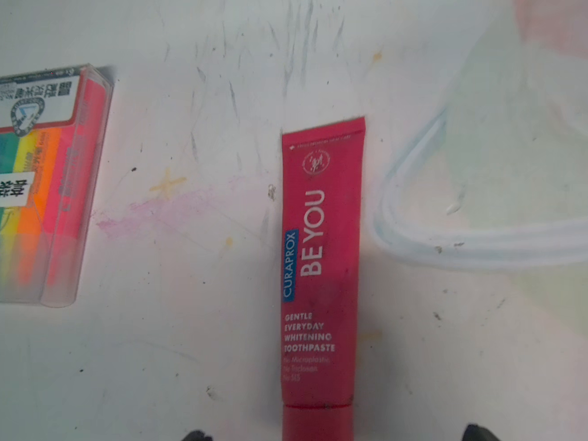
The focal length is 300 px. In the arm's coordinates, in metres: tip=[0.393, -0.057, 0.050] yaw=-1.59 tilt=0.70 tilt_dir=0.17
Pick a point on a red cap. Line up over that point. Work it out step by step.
Red cap: pixel (315, 429)
Spot straight below the gripper: (347, 412)
Gap right in the image ~ -0.012 m
Gap up in the image ~ -0.005 m
Image right, in the arm's axes = (cos(yaw), sin(yaw)) = (cos(-1.59), sin(-1.59)) = (-0.019, -1.000)
Image up, in the arm's axes = (-sin(yaw), cos(yaw)) = (1.000, -0.019)
Move = gap right * image right + gap up * image up = -0.012 * (-0.019, -1.000) + (-0.005) * (1.000, -0.019) = (-0.005, 0.012) m
Target = tip + move = (0.393, -0.057) + (-0.005, 0.012) = (0.388, -0.045) m
Length of the move = sqrt((-0.005)**2 + 0.012**2) = 0.013 m
Lined up before moving (within 0.02 m)? 0.013 < 0.02, so yes
